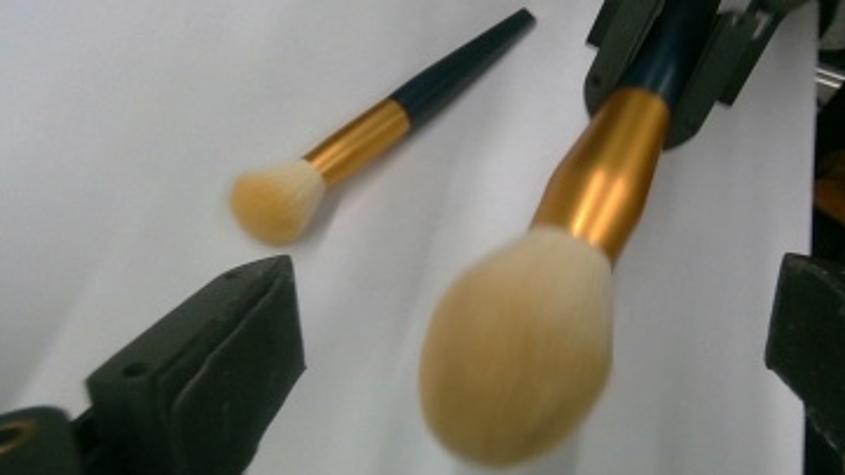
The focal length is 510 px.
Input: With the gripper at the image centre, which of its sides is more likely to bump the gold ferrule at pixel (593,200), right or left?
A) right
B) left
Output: A
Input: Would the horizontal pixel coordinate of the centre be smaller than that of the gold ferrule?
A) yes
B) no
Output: A
